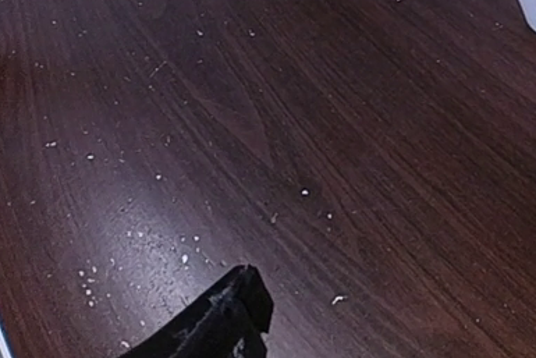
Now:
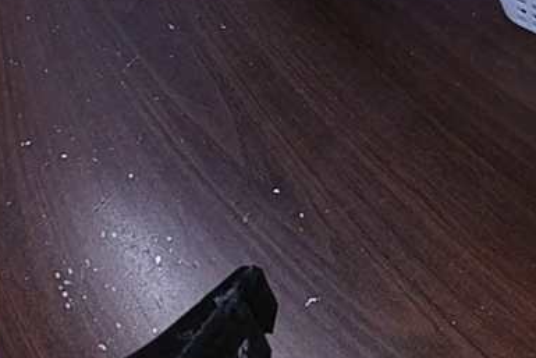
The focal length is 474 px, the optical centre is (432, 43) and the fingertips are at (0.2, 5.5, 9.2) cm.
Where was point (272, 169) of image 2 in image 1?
[300, 171]
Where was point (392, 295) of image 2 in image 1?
[418, 294]
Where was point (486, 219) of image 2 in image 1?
[509, 220]
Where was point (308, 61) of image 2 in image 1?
[336, 68]
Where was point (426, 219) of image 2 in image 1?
[451, 220]
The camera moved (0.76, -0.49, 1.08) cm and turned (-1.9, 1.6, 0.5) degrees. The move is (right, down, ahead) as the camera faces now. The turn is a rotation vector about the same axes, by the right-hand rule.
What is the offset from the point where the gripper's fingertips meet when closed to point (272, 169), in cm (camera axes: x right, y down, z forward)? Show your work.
In image 1: (300, 171)
Lens distortion: too large to triangulate
Estimated depth: about 26.1 cm
Right of the camera: about -9.5 cm
Down from the camera: about 7.4 cm
Offset = (right, down, depth) - fingertips = (-9.5, 7.4, 26.1) - (0.2, 5.5, 9.2) = (-9.7, 1.9, 16.9) cm
Would closing now pinch that exact spot? no
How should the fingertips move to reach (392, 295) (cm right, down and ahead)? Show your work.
In image 1: (418, 294)
Lens distortion: too large to triangulate
Estimated depth: about 22.1 cm
Right of the camera: about -2.1 cm
Down from the camera: about 13.1 cm
Offset = (right, down, depth) - fingertips = (-2.1, 13.1, 22.1) - (0.2, 5.5, 9.2) = (-2.3, 7.6, 12.9) cm
Would closing now pinch that exact spot? no
